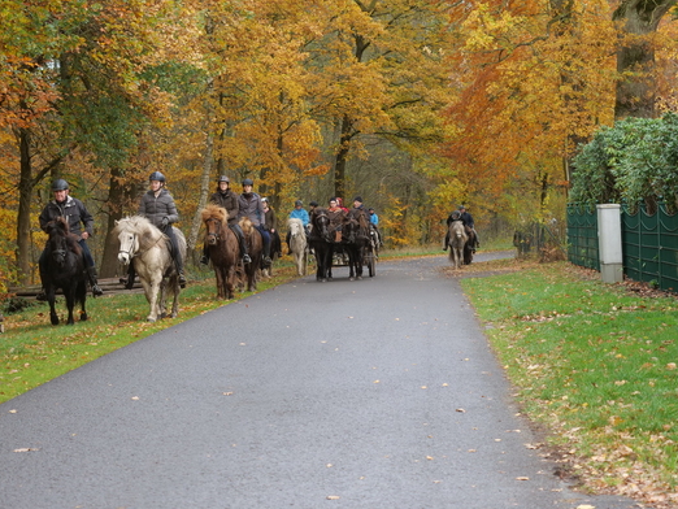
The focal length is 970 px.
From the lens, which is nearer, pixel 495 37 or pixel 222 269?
pixel 222 269

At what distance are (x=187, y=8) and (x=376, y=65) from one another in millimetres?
20060

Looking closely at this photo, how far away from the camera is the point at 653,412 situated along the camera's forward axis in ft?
25.5

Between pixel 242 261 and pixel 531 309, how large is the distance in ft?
25.5

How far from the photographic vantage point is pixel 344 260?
3595 cm

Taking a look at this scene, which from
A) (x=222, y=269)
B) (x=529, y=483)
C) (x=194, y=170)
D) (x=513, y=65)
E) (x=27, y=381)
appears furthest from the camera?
(x=194, y=170)

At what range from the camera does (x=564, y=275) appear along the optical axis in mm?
24036

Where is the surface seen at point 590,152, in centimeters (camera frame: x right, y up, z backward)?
(644, 261, -2488)

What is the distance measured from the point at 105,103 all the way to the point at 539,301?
1262 centimetres

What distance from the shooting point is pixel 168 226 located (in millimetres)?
18134

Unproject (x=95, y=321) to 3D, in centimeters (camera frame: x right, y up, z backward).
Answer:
(-450, -124, -1782)

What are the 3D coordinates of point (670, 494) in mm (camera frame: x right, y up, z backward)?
(2000, -1444, -5878)

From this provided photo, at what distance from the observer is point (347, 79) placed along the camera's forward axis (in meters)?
38.6

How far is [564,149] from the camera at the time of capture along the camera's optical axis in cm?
3062

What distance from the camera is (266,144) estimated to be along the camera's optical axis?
37.6 meters

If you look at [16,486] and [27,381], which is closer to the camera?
[16,486]

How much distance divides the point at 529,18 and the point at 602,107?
366 cm

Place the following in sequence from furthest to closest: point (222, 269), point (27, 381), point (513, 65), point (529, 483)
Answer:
point (513, 65), point (222, 269), point (27, 381), point (529, 483)

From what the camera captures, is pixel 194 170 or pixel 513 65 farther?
pixel 194 170

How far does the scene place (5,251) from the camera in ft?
116

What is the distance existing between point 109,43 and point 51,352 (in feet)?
22.4

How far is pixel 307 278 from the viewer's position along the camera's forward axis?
28.6 metres

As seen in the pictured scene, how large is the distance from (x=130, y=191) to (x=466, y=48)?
11.8m
